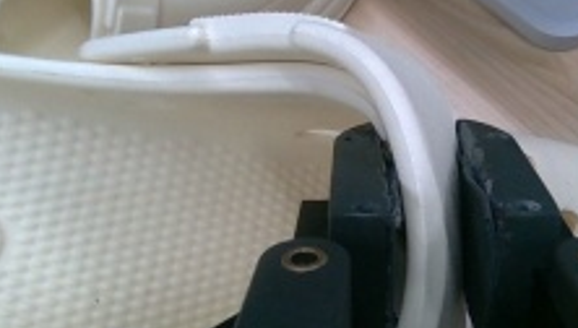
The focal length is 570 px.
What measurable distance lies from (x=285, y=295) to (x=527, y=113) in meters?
0.226

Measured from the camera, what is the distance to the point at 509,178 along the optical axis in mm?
81

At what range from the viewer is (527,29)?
263 mm

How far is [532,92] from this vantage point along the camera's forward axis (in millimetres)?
260

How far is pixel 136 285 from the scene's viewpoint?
0.585 ft

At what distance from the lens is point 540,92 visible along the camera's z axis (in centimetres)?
25.9

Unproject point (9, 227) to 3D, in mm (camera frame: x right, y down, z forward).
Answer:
(-80, 18, 177)

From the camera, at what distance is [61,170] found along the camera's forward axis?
175mm

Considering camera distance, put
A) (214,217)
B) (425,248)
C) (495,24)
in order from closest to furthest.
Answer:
(425,248) → (214,217) → (495,24)

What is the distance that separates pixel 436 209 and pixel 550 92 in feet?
0.673

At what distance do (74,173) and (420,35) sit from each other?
0.184 metres

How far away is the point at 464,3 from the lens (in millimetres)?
286

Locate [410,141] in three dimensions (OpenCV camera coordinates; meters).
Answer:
(0.020, -0.004, 0.092)

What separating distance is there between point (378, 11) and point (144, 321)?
0.196 meters

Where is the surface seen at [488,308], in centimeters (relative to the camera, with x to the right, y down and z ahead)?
(2.7, 2.0, 7.5)

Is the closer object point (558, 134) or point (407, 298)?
point (407, 298)

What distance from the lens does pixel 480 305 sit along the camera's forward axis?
0.257 feet

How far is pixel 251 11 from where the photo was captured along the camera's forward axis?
0.254 metres

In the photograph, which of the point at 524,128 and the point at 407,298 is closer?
the point at 407,298

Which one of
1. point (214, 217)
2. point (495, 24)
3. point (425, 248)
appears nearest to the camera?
point (425, 248)

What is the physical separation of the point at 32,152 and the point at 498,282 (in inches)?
5.69
